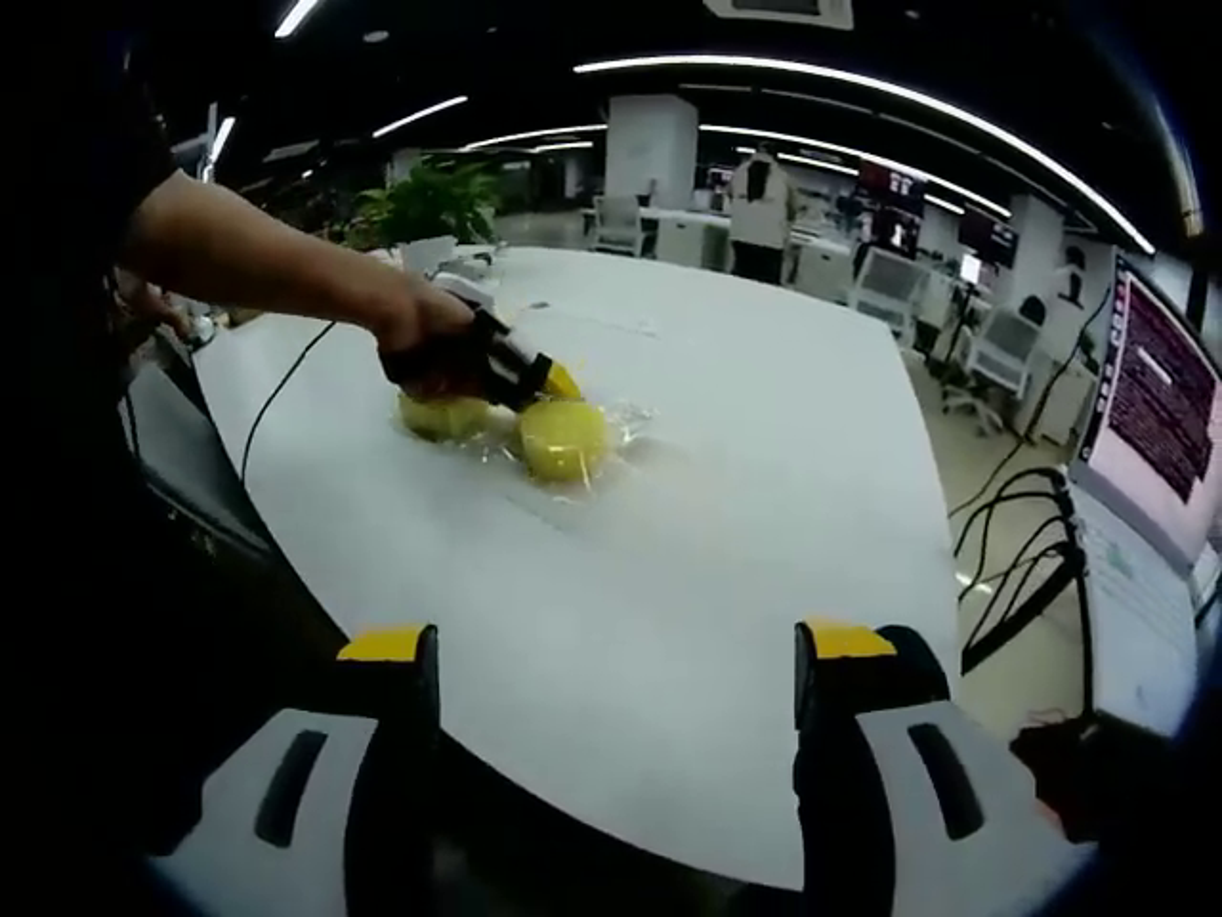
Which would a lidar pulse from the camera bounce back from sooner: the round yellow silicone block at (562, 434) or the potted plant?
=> the round yellow silicone block
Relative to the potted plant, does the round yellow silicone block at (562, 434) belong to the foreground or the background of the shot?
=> the foreground
